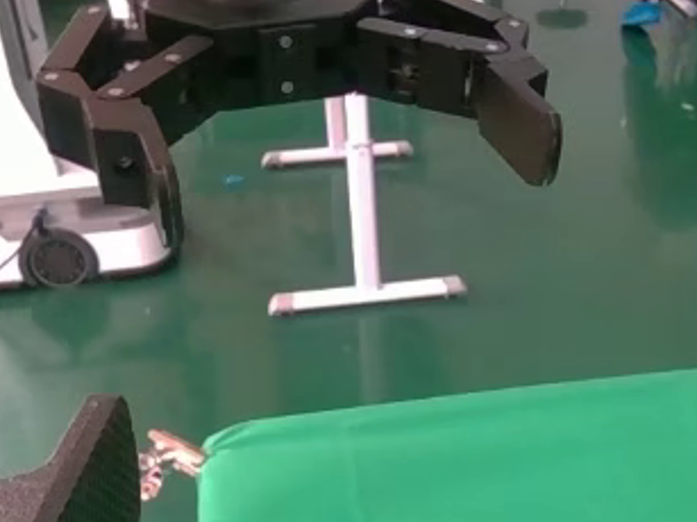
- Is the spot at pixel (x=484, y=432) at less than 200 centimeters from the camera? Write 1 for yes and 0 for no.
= 1
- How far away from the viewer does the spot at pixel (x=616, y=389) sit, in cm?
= 97.7
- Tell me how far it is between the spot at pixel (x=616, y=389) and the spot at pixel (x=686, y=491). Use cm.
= 15.8
